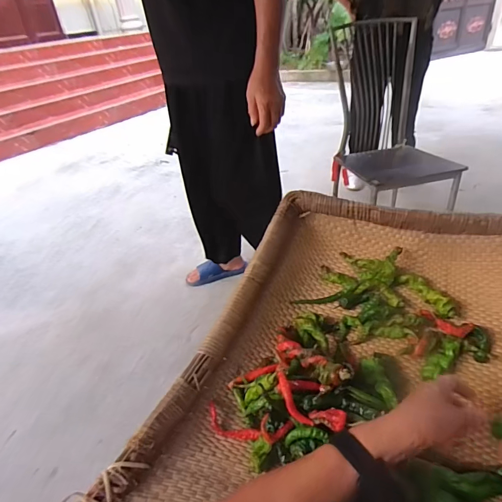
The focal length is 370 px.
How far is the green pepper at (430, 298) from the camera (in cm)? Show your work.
Edge pixels: (403, 273), (456, 315)
Actual span ~ 12.1 cm
Span in the image = sqrt((456 - 403)**2 + (315 - 273)**2) = 68 px
Distance from the camera = focal length * actual span / span in the image = 370 * 12.1 / 68 = 65.8 cm
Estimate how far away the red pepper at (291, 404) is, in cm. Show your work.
Edge pixels: (278, 371), (307, 425)
Actual span ~ 8.3 cm
Span in the image = sqrt((307 - 278)**2 + (425 - 371)**2) = 61 px
Distance from the camera = focal length * actual span / span in the image = 370 * 8.3 / 61 = 50.3 cm
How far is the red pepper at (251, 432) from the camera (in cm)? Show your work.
Edge pixels: (208, 410), (293, 427)
Actual span ~ 12.2 cm
Span in the image = sqrt((293 - 208)**2 + (427 - 410)**2) = 87 px
Distance from the camera = focal length * actual span / span in the image = 370 * 12.2 / 87 = 51.9 cm
